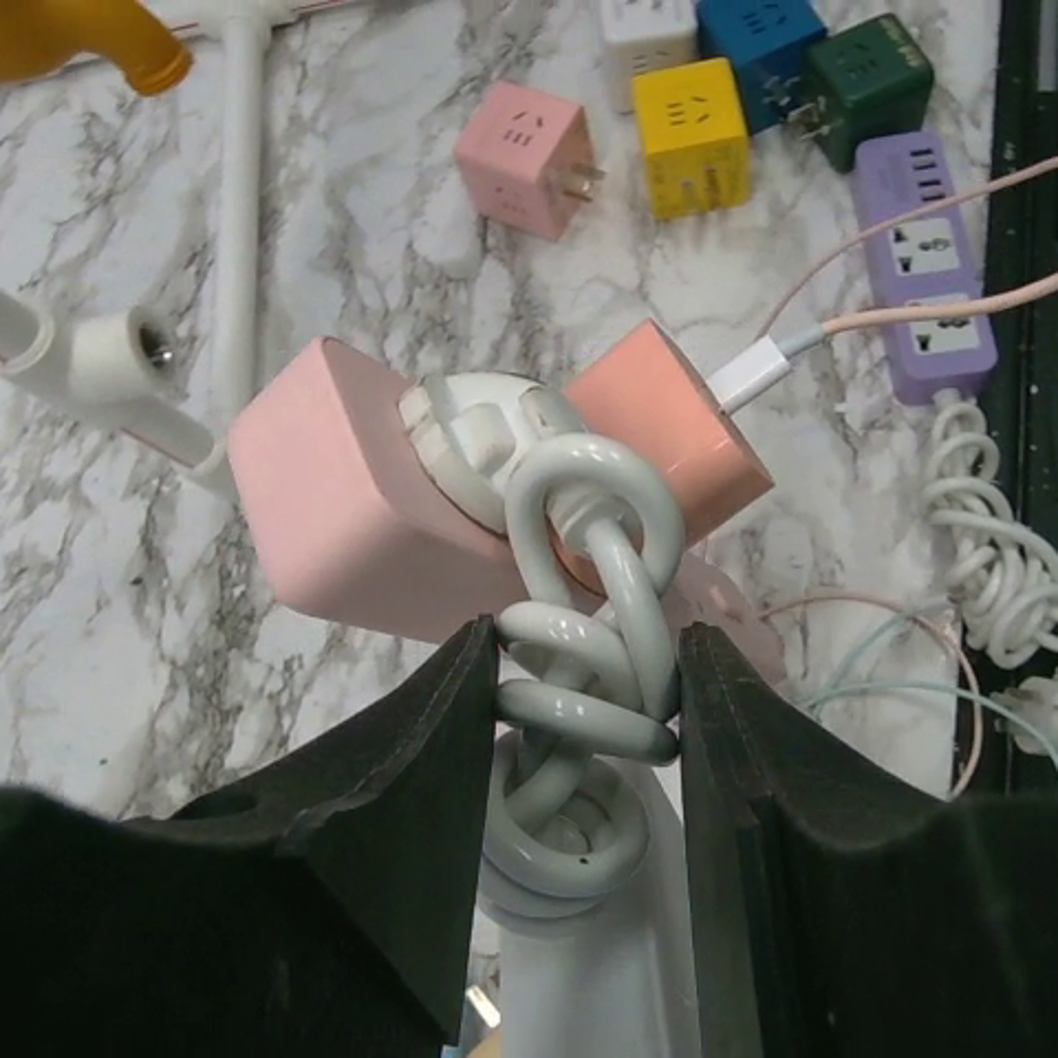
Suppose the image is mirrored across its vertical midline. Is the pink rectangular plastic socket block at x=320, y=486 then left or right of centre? right
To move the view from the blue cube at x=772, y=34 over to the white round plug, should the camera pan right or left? left
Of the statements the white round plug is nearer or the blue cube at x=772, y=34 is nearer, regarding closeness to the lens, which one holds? the white round plug is nearer
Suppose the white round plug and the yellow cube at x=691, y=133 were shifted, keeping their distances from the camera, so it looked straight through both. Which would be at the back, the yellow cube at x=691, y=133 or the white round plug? the yellow cube
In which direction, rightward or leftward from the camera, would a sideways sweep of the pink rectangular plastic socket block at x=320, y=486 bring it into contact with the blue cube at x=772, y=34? rightward
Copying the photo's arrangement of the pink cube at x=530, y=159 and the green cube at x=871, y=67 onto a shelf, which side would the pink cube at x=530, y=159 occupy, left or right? left
